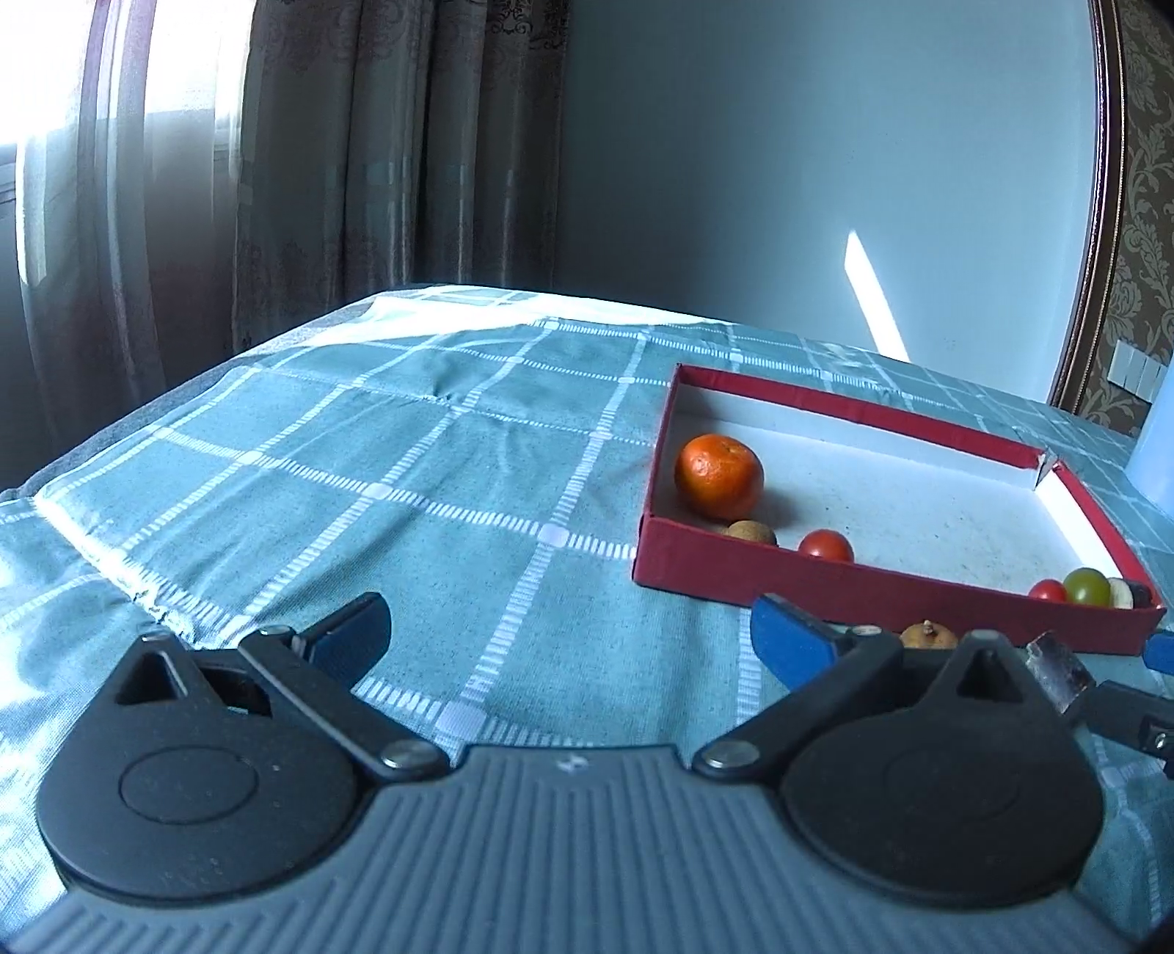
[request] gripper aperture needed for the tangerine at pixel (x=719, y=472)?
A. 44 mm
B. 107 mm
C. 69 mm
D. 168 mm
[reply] A
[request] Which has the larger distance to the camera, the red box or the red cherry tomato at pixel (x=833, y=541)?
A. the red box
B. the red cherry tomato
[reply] A
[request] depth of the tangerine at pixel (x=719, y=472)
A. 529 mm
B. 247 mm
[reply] B
